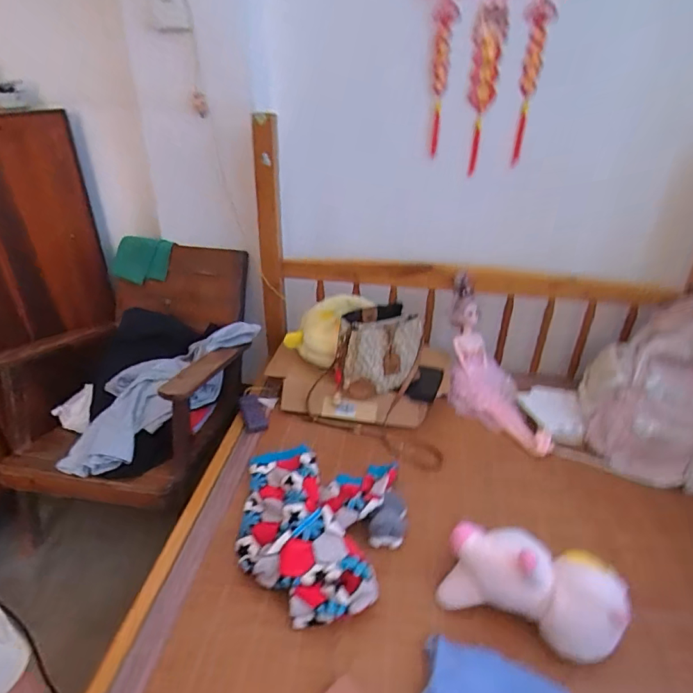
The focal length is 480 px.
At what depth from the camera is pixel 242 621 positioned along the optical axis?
0.80 metres

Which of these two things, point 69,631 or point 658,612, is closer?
point 658,612

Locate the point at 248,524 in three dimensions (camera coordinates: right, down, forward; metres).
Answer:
(-0.192, 0.348, 0.938)

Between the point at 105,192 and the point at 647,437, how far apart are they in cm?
171.9

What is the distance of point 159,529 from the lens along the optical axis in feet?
4.31

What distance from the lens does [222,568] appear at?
88.2 centimetres

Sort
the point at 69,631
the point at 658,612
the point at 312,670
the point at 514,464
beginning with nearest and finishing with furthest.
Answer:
1. the point at 312,670
2. the point at 658,612
3. the point at 514,464
4. the point at 69,631

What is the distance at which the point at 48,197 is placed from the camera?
139.1cm

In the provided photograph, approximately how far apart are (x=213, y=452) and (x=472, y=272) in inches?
33.35

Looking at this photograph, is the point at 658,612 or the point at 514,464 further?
the point at 514,464

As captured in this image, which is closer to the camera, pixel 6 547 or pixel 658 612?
pixel 658 612

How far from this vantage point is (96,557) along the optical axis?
131.2 centimetres

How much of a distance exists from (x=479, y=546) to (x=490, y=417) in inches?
19.29

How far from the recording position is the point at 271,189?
1.28 metres

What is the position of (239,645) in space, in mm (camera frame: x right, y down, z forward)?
(-171, 479, 769)

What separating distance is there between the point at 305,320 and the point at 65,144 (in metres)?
0.91

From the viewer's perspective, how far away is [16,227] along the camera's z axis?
131.2 centimetres

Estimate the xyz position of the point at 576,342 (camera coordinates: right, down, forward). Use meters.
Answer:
(0.673, -0.010, 1.408)

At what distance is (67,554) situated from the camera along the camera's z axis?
4.316 ft

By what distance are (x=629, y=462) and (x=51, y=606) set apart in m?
1.51

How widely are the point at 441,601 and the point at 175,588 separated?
472 millimetres

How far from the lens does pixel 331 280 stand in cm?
139.0

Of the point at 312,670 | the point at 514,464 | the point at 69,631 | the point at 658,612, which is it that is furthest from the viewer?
the point at 69,631
